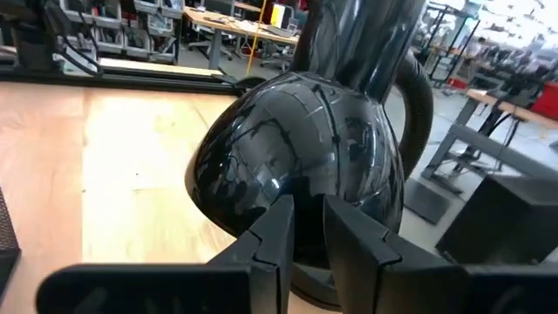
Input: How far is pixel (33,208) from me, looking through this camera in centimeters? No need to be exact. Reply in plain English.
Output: Seen from the camera, pixel (33,208) lies at a depth of 27 cm.
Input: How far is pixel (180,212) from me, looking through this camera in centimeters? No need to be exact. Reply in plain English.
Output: Seen from the camera, pixel (180,212) lies at a depth of 31 cm.
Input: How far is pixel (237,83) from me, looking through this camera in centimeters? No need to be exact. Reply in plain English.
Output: Seen from the camera, pixel (237,83) lies at a depth of 66 cm.
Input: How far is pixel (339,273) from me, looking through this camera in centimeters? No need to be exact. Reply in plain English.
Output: Seen from the camera, pixel (339,273) lies at a depth of 9 cm.
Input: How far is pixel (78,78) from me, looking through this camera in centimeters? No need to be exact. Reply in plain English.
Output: Seen from the camera, pixel (78,78) lies at a depth of 49 cm.
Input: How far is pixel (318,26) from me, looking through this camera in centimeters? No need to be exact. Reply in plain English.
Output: Seen from the camera, pixel (318,26) lies at a depth of 14 cm.
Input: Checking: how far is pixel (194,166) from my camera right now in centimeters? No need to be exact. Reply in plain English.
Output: The camera is separated from pixel (194,166) by 13 cm.
